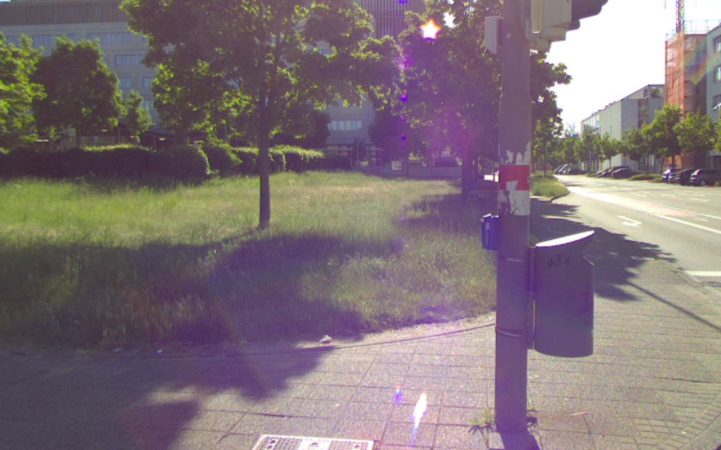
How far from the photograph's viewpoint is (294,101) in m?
15.9

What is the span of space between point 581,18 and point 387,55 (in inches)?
487

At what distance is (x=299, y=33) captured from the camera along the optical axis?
1579 centimetres

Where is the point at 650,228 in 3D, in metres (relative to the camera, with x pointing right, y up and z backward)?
(7.80, -0.11, -17.16)

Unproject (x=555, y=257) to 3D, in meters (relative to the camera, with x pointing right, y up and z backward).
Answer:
(3.37, -0.53, -11.14)

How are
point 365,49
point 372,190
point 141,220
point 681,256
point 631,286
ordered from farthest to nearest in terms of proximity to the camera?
point 372,190
point 141,220
point 365,49
point 681,256
point 631,286

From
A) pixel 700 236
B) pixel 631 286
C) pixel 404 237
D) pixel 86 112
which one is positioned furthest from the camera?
pixel 86 112

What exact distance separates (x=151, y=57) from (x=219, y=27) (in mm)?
2634

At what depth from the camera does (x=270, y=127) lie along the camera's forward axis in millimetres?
15746

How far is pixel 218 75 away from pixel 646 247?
34.8 feet

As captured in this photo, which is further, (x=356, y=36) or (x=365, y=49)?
(x=365, y=49)

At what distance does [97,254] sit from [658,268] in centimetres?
818

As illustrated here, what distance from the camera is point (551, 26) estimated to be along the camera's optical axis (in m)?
3.63

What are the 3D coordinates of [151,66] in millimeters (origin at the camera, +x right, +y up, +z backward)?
(-5120, 3750, -16154)

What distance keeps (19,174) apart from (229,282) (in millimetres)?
36910

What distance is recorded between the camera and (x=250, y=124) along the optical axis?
50.7 ft

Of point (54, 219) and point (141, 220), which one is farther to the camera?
point (141, 220)

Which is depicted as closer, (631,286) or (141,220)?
(631,286)

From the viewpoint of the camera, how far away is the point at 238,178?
40916 mm

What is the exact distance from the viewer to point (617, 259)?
36.1 feet

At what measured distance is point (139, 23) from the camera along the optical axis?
609 inches

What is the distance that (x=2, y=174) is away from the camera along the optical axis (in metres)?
39.8

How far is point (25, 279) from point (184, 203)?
1530 cm
